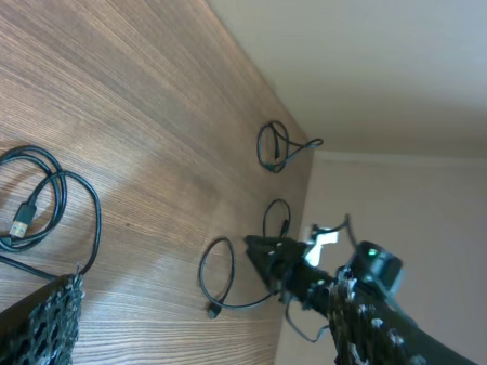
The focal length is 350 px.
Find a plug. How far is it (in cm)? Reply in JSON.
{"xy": [23, 218], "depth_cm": 32.7}
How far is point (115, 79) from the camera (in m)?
0.433
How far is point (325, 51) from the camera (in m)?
0.626
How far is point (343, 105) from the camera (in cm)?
77.5
